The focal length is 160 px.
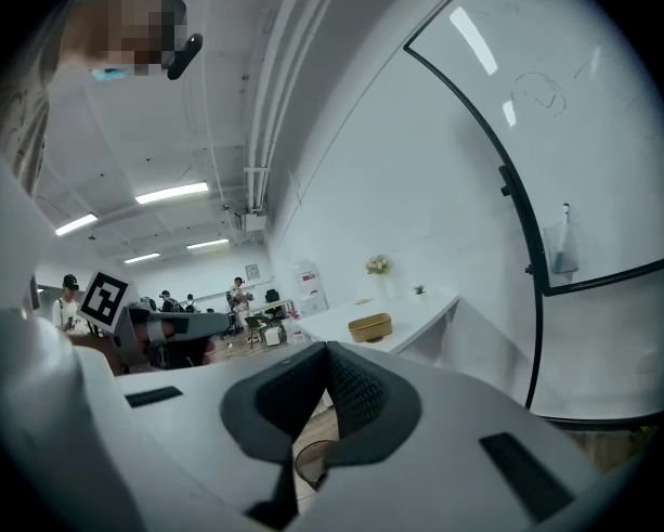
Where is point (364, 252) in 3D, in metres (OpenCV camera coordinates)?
(0.255, -0.101, 1.276)

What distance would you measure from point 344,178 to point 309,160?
2.528ft

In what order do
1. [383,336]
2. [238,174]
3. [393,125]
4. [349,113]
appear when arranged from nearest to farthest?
[383,336], [393,125], [349,113], [238,174]

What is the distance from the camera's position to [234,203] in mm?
3306

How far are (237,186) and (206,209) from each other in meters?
1.103

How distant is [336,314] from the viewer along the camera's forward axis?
112.2 centimetres

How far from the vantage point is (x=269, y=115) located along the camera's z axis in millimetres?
1273

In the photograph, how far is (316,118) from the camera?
137.8 centimetres

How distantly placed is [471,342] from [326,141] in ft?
6.186

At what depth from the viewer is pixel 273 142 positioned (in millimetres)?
1628

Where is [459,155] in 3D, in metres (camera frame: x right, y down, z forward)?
(0.570, -0.482, 0.541)

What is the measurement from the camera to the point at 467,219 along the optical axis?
1.980ft

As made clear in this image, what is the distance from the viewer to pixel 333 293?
6.227 ft

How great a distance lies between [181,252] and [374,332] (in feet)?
19.424

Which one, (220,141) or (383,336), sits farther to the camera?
(220,141)

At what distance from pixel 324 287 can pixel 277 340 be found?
69.35 inches

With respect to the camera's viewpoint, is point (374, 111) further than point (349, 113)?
No

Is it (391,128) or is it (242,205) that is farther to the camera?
(242,205)

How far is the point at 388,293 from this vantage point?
44.89 inches

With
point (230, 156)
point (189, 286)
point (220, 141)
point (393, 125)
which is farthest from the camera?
point (189, 286)

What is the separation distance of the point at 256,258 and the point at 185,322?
18.294ft

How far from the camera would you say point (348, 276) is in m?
1.549

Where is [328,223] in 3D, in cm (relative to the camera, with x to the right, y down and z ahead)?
(-3.3, -43.3, 165.2)
